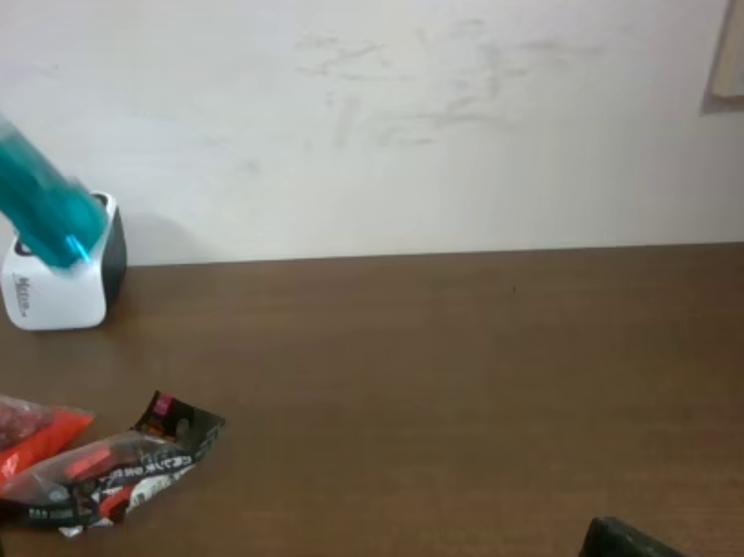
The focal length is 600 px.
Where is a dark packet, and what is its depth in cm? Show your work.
Pixel: (79, 491)
Opposite edges: (25, 524), (211, 414)
Apparent size = sqrt((211 - 25)^2 + (524 - 414)^2) = 216 px
True size ≈ 11.6 cm
Depth = focal length * true size / apparent size = 600 * 11.6 / 216 = 32.2 cm
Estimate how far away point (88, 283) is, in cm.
50.6
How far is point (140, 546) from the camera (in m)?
0.311
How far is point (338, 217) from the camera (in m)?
0.607
